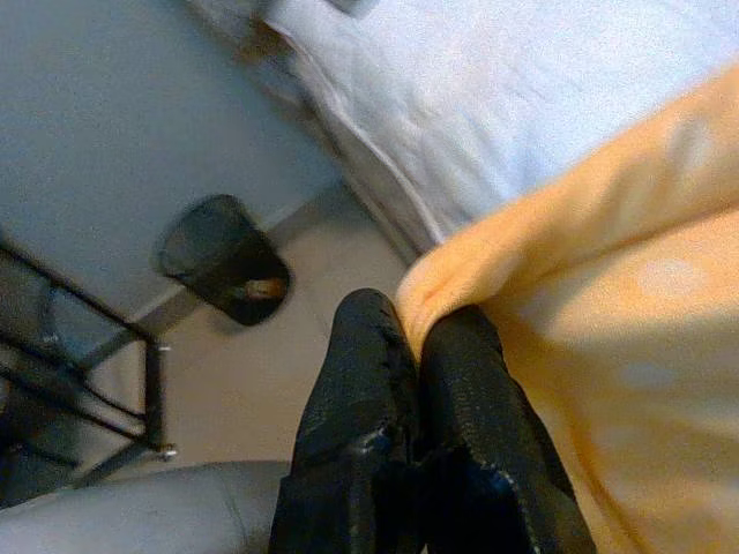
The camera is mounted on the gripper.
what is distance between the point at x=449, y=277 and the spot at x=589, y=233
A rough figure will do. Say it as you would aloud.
one inch

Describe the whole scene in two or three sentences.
A black two-fingered gripper holds a fold of fabric beside a bed with a white covering. On the left, a dark container and a black metal frame stand on a pale floor near a wall. The picture is tilted and somewhat blurry.

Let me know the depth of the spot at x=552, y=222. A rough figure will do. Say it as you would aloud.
three inches

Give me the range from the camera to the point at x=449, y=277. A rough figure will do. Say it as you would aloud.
three inches

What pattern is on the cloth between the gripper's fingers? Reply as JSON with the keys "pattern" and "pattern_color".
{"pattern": "spots", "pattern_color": "white"}

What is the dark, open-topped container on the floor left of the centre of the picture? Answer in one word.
Bin

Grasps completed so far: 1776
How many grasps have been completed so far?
1776 grasps

